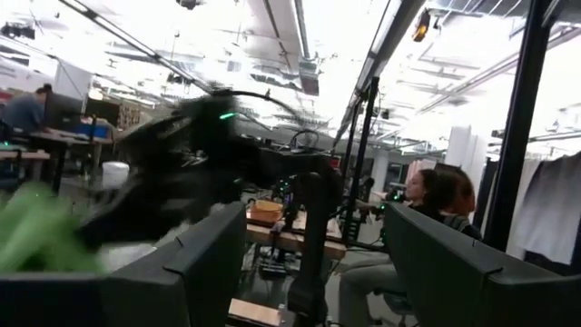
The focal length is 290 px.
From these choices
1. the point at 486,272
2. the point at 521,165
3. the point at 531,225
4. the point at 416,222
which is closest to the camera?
the point at 486,272

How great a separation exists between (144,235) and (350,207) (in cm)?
169.1

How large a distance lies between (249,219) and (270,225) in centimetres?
18.2

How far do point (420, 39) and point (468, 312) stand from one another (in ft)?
12.785

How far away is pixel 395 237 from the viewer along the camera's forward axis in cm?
9.6

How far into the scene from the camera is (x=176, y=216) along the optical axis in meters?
0.271

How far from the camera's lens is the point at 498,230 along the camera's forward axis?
63.1 centimetres

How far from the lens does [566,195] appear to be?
7.539 feet

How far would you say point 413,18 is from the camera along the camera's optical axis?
2.089 metres

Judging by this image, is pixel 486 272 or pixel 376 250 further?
pixel 376 250

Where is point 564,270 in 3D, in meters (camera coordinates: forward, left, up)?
(2.084, -1.946, -0.746)

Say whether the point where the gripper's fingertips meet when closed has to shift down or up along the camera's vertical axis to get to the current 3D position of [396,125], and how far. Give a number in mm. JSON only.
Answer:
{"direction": "up", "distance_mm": 760}

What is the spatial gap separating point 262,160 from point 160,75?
6055 millimetres

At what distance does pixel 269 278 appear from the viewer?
2648mm

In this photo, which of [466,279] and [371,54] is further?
[371,54]

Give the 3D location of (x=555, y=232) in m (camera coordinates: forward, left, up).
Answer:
(2.370, -2.142, -0.546)

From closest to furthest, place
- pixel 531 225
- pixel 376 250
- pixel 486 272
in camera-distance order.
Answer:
pixel 486 272
pixel 376 250
pixel 531 225

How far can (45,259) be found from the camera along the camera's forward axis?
20.7 cm

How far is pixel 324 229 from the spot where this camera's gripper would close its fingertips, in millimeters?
536

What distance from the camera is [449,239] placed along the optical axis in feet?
0.244

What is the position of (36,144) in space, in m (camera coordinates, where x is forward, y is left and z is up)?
(3.403, 2.992, 0.247)

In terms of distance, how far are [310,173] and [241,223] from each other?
478mm

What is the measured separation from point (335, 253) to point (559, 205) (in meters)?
2.083

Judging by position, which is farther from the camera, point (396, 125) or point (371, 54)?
point (396, 125)

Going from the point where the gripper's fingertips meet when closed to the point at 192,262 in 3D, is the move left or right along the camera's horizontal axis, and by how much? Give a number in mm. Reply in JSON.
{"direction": "left", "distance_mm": 31}

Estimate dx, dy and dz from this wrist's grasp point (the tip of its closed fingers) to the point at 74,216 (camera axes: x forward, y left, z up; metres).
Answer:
(0.132, 0.191, -0.023)

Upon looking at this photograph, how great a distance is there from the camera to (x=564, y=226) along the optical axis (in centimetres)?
223.2
